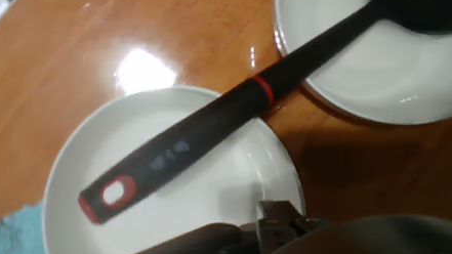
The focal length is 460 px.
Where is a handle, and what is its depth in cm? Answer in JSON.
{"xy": [181, 144], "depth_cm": 25.7}
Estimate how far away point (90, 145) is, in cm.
34.7
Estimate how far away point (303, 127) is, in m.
0.400
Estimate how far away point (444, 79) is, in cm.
36.5
